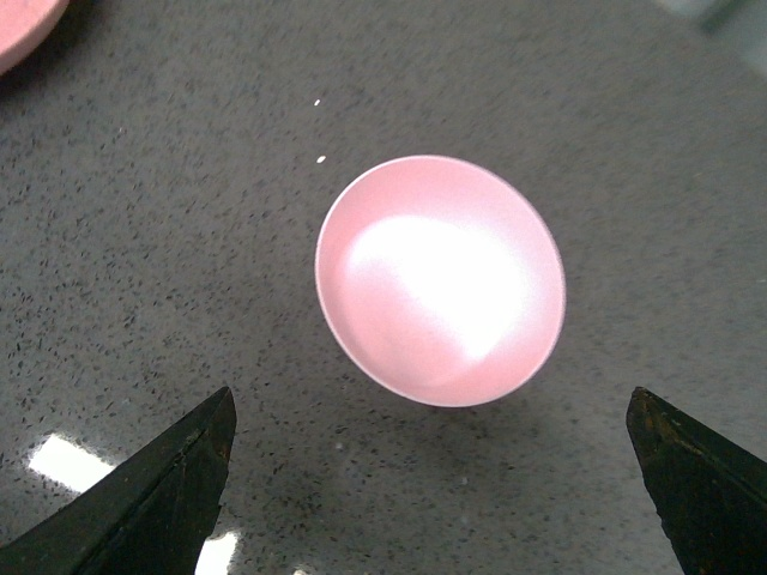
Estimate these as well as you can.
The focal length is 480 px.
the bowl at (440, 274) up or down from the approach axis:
Down
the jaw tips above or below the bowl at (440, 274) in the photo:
Below
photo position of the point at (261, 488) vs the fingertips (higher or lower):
Lower
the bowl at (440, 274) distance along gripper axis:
15.8 cm
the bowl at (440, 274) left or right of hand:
Right
